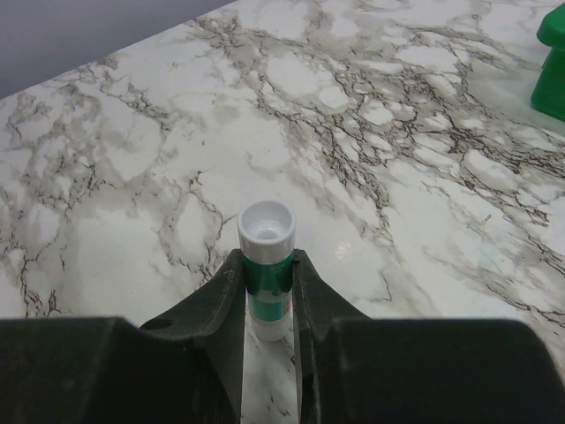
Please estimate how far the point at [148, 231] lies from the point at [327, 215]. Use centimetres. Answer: About 11.7 cm, straight-line.
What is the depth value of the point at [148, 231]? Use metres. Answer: 0.226 m.
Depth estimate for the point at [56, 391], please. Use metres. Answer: 0.031 m.
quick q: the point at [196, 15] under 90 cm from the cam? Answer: Yes
